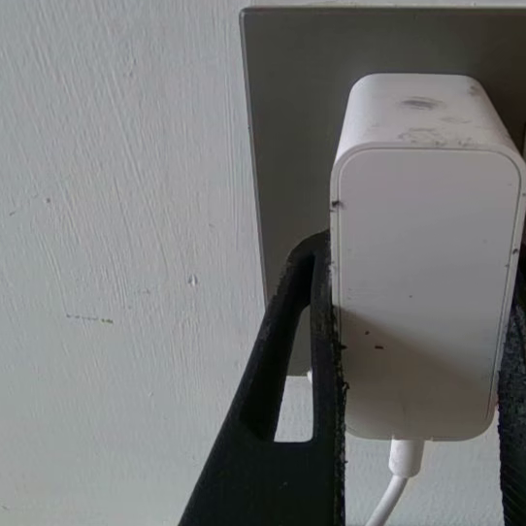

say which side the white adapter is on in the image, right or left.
right
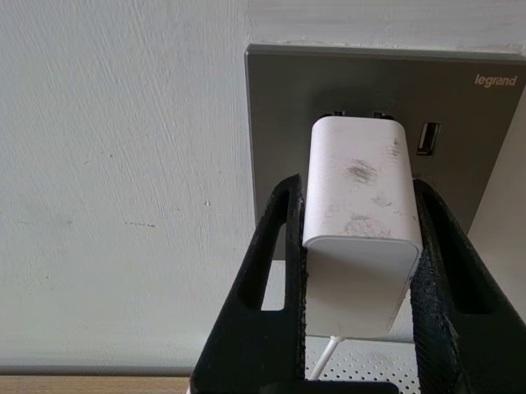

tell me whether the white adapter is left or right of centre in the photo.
right
